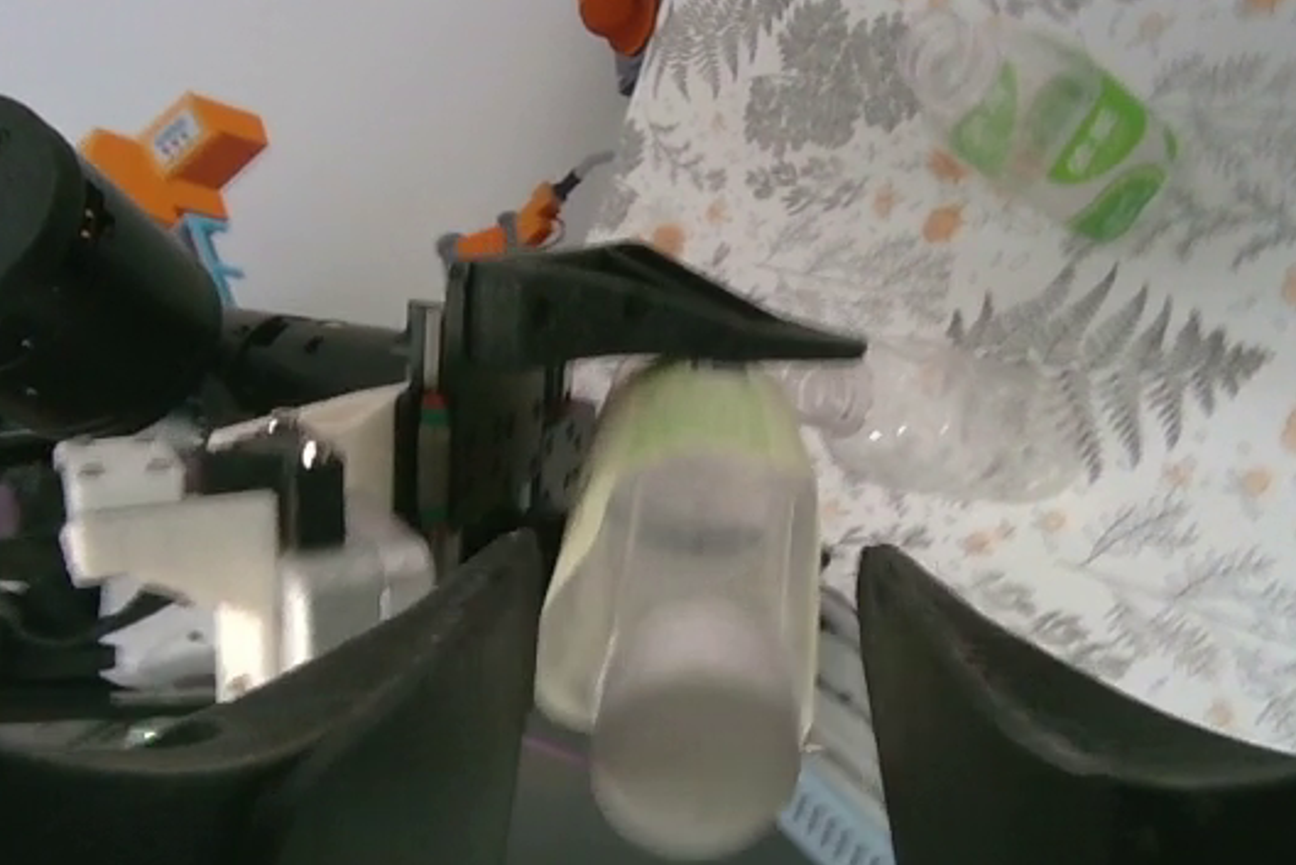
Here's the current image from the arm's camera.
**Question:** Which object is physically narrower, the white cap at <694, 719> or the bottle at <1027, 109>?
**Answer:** The white cap.

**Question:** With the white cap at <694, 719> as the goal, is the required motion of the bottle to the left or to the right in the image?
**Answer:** Left.

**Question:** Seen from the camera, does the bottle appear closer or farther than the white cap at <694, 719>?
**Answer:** Farther.

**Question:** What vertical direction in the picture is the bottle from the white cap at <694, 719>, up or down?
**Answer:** Up.

